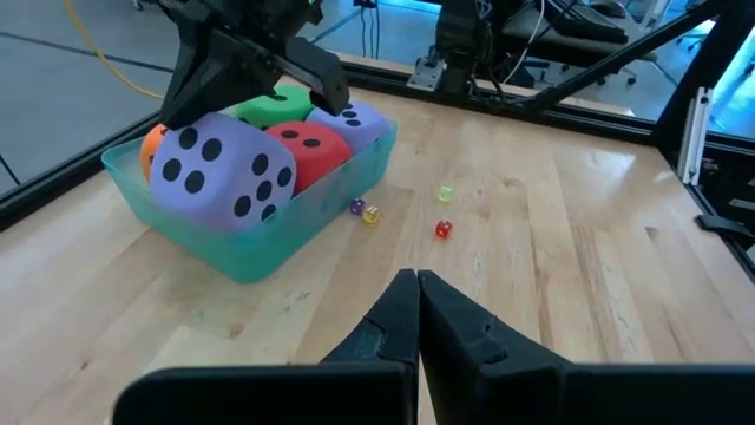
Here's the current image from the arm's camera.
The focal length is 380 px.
To bring the camera into contact with one of the purple die @ x=224, y=171 or the green die @ x=274, y=106, which needs more travel?
the green die
Sliding the teal bin @ x=247, y=250 straight sideways out of the frame, which way is the shorter trip, right or left?
left
